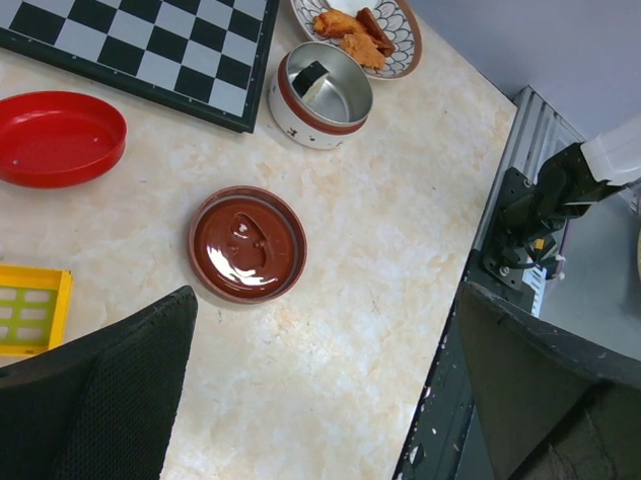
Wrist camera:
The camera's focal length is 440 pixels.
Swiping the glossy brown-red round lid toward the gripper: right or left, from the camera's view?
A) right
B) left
A

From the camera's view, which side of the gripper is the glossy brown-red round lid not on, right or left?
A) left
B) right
B

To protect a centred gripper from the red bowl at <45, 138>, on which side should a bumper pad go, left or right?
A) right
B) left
B

